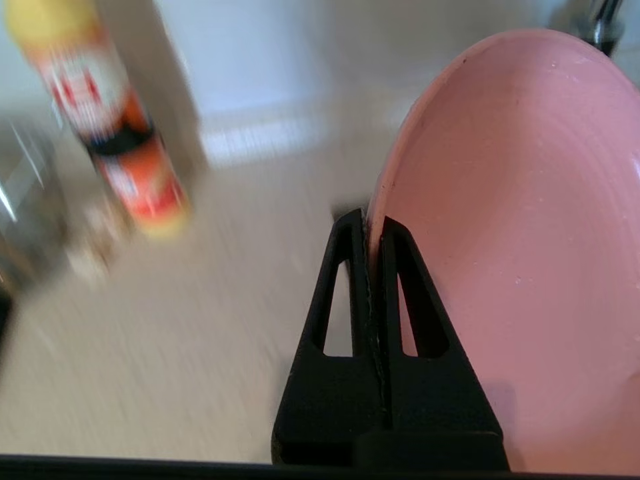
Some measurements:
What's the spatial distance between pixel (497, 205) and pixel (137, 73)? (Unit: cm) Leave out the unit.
36.4
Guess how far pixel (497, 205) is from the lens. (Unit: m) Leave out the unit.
0.182
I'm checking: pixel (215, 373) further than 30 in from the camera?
nope
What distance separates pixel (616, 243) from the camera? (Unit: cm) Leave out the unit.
20.5
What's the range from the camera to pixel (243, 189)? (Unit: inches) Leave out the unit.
17.4
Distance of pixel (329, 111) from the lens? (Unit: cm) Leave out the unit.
46.5
